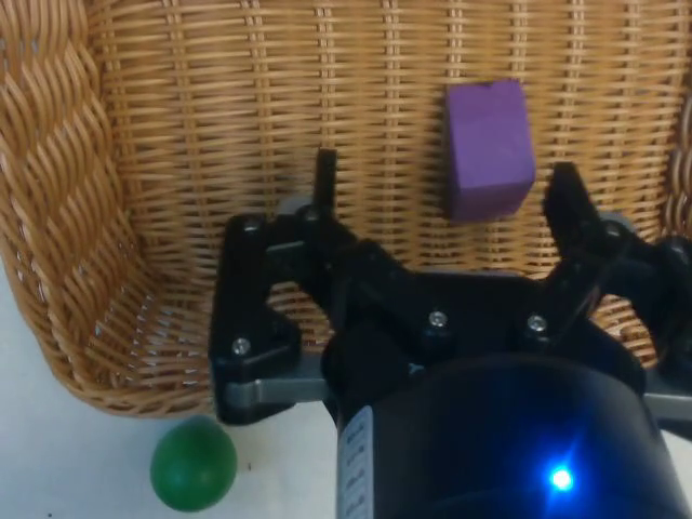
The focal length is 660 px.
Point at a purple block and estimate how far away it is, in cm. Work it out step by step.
Pixel: (491, 151)
Edge pixels: (489, 84), (492, 219)
Size in the image = sqrt((492 - 489)^2 + (219 - 84)^2) = 135 px
True size ≈ 5.7 cm
Distance = focal length * true size / size in the image = 660 * 5.7 / 135 = 27.9 cm
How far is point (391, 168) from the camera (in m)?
0.279
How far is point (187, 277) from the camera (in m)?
0.292
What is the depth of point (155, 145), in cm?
26.5
